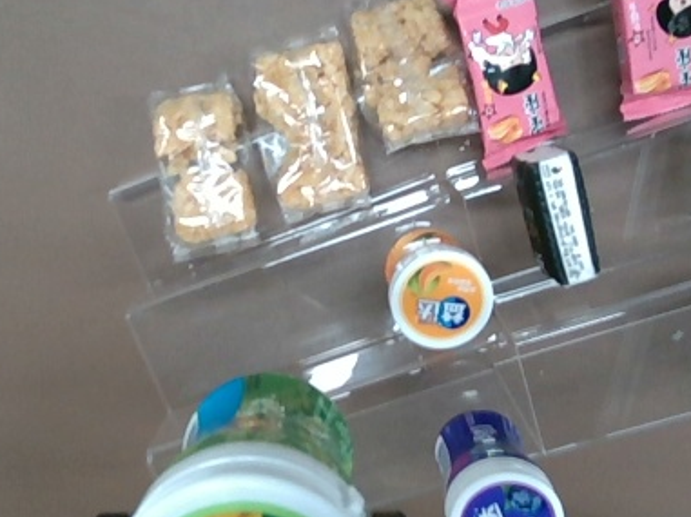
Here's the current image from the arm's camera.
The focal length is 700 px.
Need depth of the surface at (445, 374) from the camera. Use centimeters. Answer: 56.2
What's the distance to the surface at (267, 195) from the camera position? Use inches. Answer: 20.4
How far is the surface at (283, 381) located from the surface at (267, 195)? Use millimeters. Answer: 327
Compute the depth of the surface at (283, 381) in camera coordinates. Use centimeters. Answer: 20.3
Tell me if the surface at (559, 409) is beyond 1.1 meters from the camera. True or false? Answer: False.
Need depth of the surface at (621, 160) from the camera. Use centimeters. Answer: 52.8
